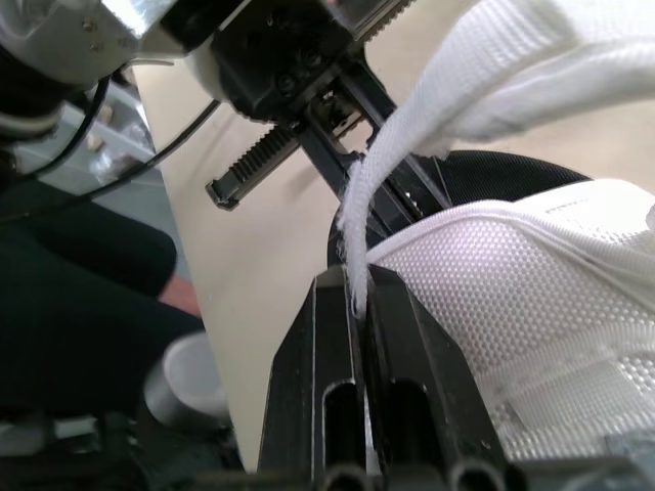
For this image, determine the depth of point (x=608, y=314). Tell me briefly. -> Around 76 mm.
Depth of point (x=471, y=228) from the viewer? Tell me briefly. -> The camera is 90 mm from point (x=471, y=228).
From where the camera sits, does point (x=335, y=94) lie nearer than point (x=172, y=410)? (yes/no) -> yes
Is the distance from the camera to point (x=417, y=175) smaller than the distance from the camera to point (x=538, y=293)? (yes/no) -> no
